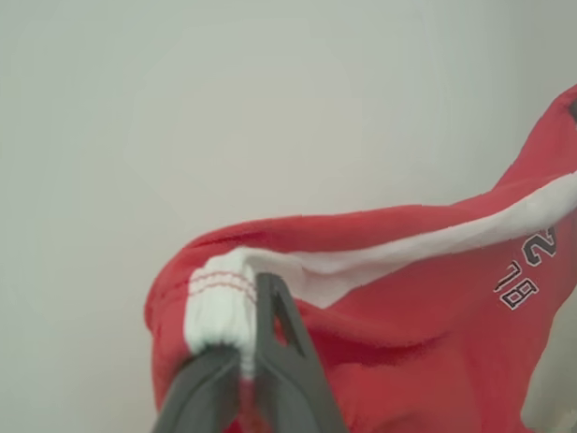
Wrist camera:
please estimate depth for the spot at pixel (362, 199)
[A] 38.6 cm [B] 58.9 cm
A
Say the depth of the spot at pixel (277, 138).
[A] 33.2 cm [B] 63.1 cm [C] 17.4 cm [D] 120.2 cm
A
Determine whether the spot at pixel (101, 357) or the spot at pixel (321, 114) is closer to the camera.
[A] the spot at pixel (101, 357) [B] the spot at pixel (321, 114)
A
